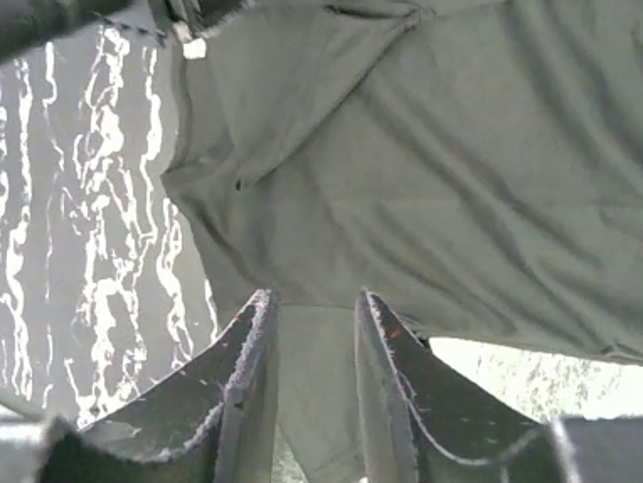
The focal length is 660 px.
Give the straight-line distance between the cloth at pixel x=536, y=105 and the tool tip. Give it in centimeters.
28.0 cm from the fingertips.
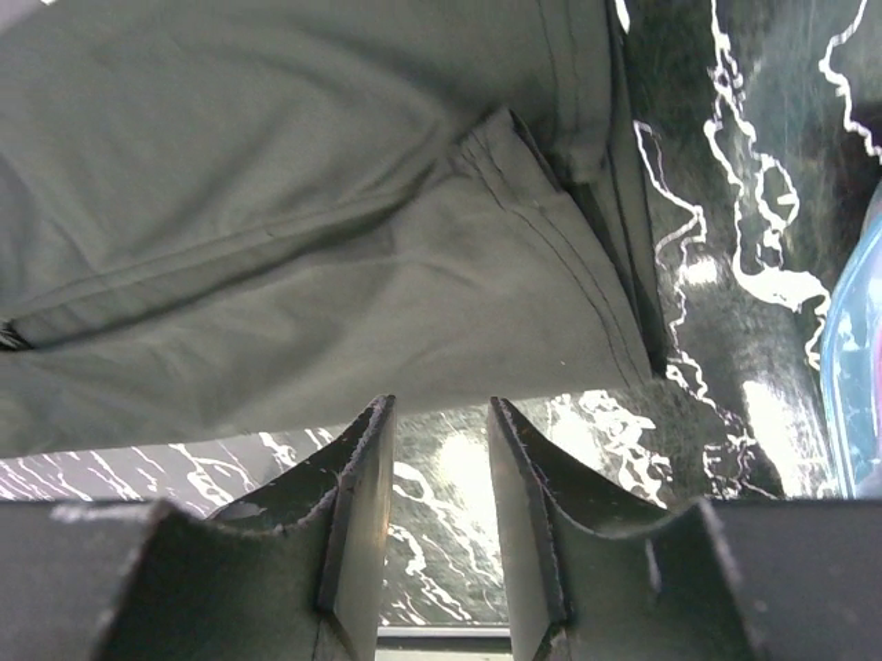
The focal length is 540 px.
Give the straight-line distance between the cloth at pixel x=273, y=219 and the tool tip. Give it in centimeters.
13.9 cm from the fingertips.
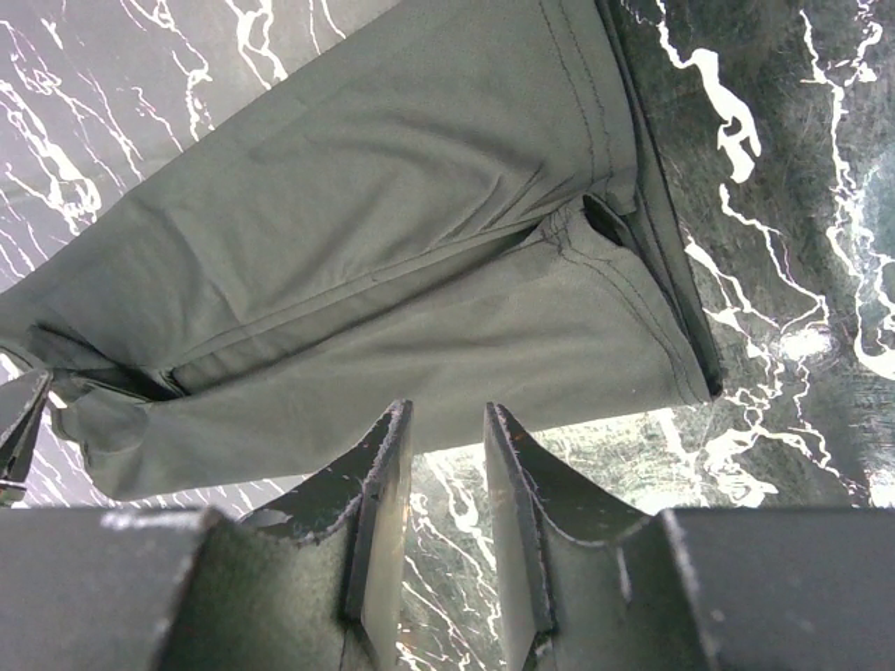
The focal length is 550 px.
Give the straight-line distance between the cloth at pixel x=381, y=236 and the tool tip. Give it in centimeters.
16.8 cm from the fingertips.
